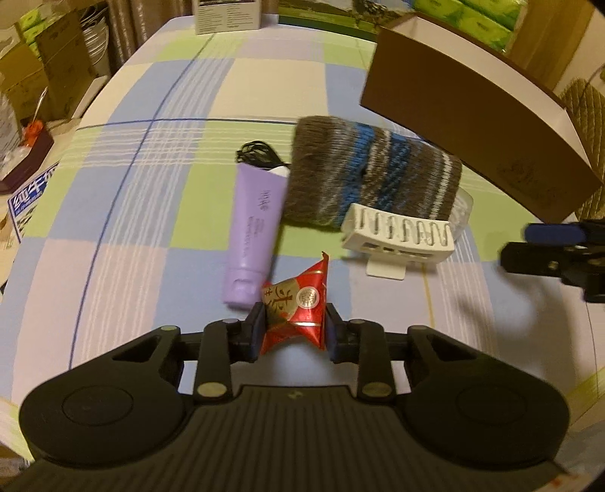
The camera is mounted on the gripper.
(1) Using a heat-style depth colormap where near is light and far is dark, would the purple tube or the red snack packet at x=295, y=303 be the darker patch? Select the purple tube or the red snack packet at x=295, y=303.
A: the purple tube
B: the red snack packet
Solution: A
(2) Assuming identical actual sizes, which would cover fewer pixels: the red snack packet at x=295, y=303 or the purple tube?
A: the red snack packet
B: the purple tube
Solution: B
